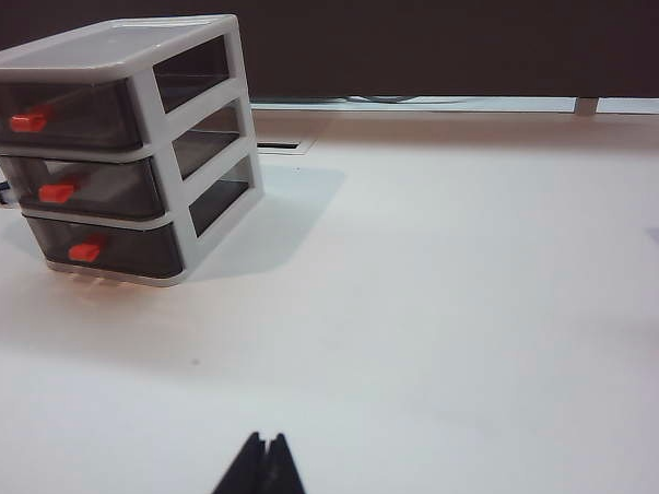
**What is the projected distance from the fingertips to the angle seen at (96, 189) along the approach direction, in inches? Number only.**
9.8

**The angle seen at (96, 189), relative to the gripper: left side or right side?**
left

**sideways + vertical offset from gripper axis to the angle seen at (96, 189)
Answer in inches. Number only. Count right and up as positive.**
(-5.7, -2.1)

